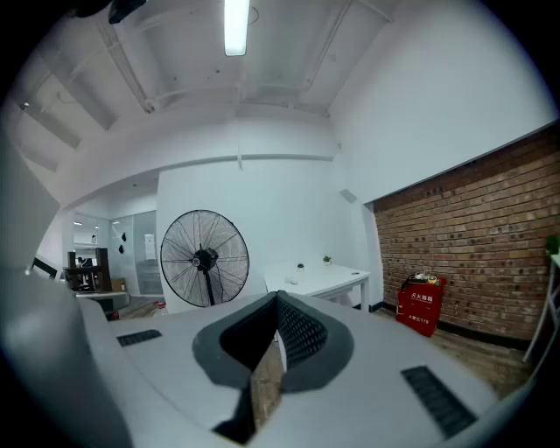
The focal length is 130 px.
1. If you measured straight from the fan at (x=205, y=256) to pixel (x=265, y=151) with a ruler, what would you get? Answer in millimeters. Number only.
1275
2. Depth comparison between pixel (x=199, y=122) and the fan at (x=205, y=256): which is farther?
pixel (x=199, y=122)
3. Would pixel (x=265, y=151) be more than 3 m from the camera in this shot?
no
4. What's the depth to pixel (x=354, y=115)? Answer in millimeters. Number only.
1214
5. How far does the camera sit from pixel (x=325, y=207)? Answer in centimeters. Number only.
152.5
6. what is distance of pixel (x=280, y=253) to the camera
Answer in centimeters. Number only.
134.8
